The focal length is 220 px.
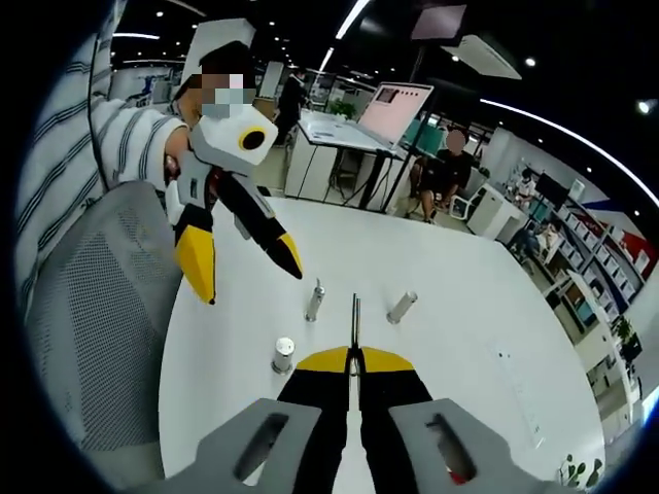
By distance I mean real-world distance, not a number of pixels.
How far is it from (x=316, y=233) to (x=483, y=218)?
10.824 feet

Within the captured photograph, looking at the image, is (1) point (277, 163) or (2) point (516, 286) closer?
(2) point (516, 286)

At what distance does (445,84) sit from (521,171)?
4410mm

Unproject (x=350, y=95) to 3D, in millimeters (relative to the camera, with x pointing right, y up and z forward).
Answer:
(173, 3712, 4216)

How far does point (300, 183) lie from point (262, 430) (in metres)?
2.17

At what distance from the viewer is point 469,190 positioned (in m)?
2.09

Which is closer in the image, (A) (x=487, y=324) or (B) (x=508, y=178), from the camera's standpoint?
(A) (x=487, y=324)

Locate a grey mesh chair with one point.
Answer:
(93, 309)

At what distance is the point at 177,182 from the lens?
0.12 m

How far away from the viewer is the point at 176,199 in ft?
0.39

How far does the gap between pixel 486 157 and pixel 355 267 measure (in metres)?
5.98

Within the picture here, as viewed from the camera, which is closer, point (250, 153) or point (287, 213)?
point (250, 153)

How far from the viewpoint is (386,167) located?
6.446ft

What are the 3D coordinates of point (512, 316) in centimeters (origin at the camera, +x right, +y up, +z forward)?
(46.9, -18.0, 45.4)

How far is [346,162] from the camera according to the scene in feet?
8.10

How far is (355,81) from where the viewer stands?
163.34 inches

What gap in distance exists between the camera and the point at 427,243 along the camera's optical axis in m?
0.59

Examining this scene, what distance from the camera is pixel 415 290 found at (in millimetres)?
420
